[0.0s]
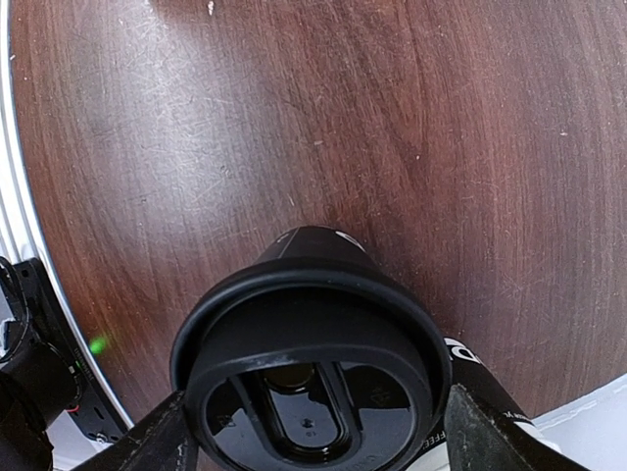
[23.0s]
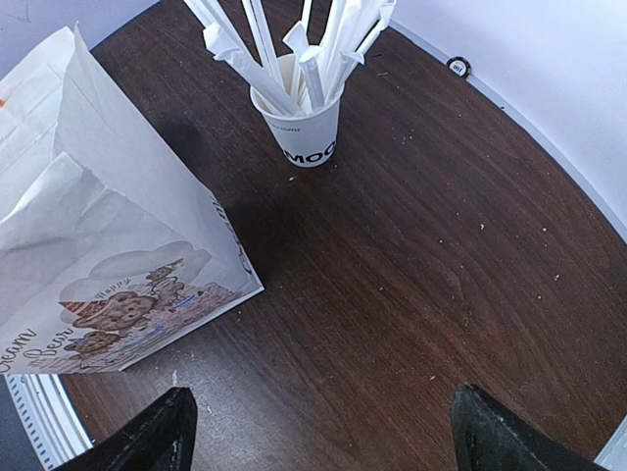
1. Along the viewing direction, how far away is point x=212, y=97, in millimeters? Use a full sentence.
The z-distance from the camera to point x=212, y=97 is 435mm.
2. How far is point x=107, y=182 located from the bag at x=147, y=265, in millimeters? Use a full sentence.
The distance from point x=107, y=182 to the bag at x=147, y=265 is 74mm.
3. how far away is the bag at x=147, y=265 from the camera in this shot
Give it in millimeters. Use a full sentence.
The bag at x=147, y=265 lies at roughly 173mm from the camera.
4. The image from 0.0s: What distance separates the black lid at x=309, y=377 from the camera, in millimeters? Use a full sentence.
In camera coordinates, the black lid at x=309, y=377 has a depth of 79mm.
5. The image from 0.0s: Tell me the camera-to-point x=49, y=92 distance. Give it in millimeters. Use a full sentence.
Along the camera's viewing axis, point x=49, y=92 is 170mm out.
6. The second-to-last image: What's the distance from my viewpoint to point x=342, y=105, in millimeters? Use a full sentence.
Relative to the camera, point x=342, y=105 sits at a depth of 172mm.
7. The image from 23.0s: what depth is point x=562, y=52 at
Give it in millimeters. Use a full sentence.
The distance from the camera to point x=562, y=52 is 281mm.
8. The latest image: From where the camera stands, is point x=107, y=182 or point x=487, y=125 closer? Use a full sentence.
Comparing how far point x=107, y=182 and point x=487, y=125 are from the camera, the nearer is point x=107, y=182.
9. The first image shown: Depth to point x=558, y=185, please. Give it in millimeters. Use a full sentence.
The camera is separated from point x=558, y=185 by 178mm.
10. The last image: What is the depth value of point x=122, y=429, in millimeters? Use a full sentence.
The depth of point x=122, y=429 is 63mm.
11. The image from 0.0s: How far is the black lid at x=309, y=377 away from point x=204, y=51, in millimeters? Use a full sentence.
Measured in 3D, the distance from the black lid at x=309, y=377 to point x=204, y=51 is 177mm.
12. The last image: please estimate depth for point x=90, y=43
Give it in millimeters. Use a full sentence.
The estimated depth of point x=90, y=43 from the camera is 545mm.
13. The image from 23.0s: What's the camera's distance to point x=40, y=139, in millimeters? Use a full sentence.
From where the picture was taken, point x=40, y=139 is about 162mm away.
